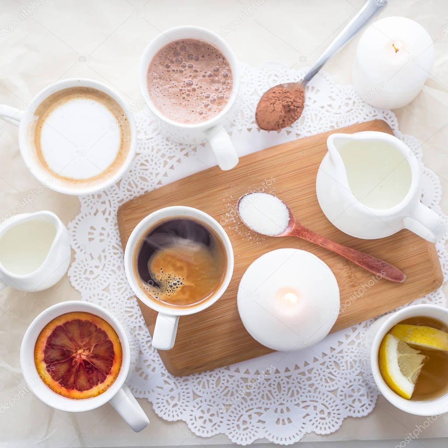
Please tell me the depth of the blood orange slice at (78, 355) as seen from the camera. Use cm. 51.5 cm
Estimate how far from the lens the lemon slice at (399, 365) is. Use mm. 508 mm
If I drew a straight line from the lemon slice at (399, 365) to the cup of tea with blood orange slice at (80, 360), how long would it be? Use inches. 9.3 in
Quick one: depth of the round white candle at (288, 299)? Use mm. 477 mm
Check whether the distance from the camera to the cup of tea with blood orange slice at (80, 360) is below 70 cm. yes
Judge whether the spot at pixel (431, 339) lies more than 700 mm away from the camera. no
